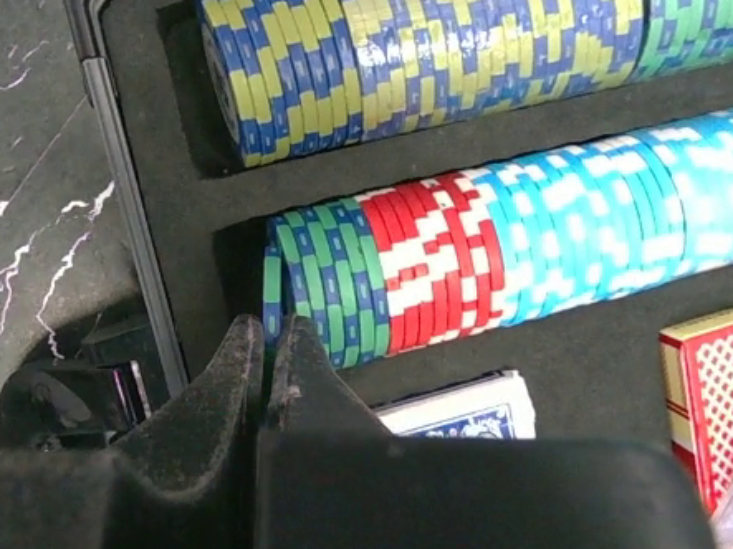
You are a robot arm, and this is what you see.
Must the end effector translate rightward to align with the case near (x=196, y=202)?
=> no
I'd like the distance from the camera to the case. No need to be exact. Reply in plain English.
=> The scene depth at the case is 7 inches.
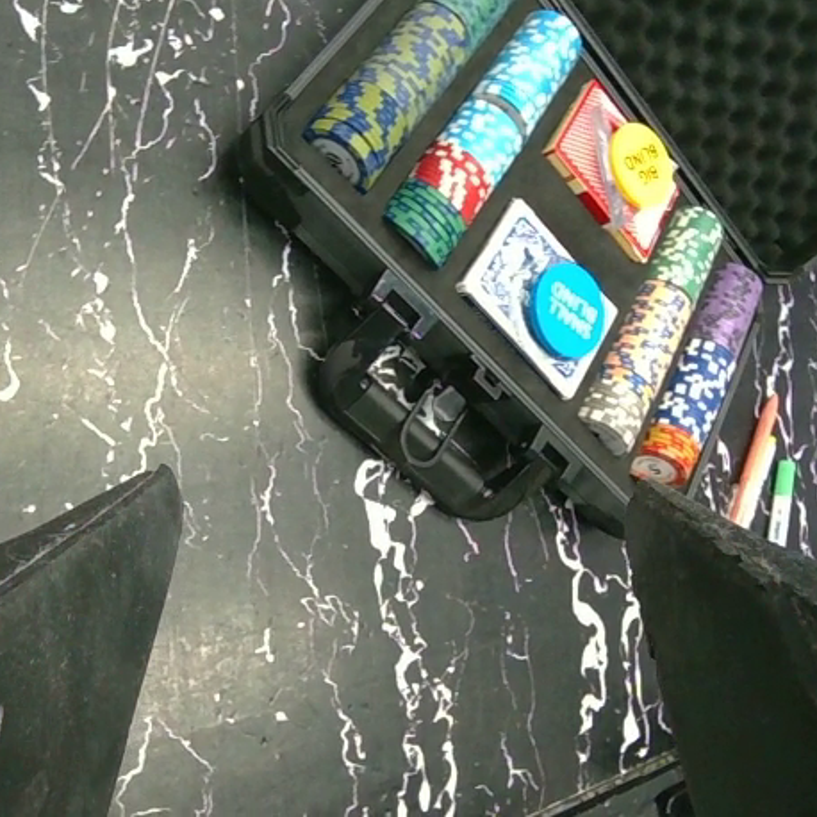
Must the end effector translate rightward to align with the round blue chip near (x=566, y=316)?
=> yes
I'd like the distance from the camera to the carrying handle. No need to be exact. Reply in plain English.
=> The scene depth at the carrying handle is 16 inches.
